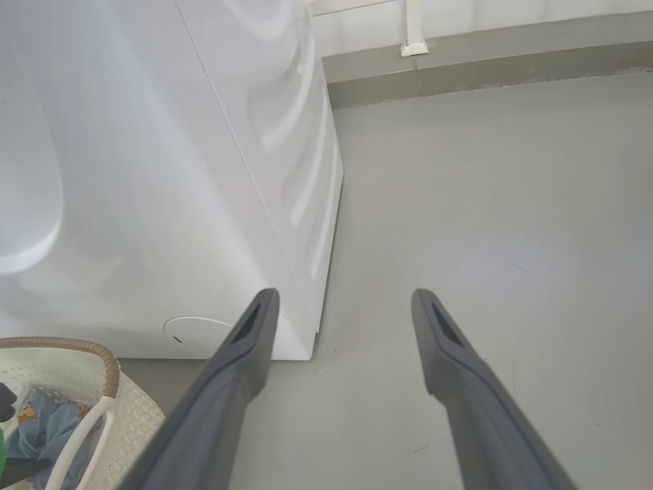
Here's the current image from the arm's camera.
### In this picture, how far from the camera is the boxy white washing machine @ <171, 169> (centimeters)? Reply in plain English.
The boxy white washing machine @ <171, 169> is at a depth of 20.4 cm.

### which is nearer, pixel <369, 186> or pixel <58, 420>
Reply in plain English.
In the comparison between pixel <369, 186> and pixel <58, 420>, the closer to the camera is pixel <58, 420>.

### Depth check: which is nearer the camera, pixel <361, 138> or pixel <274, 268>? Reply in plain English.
In the depth comparison of pixel <361, 138> and pixel <274, 268>, the closer one is pixel <274, 268>.

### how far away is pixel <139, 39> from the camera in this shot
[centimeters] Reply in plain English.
The z-distance from the camera to pixel <139, 39> is 15.5 cm.

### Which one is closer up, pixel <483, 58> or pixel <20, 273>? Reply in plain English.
In the depth comparison of pixel <483, 58> and pixel <20, 273>, the closer one is pixel <20, 273>.

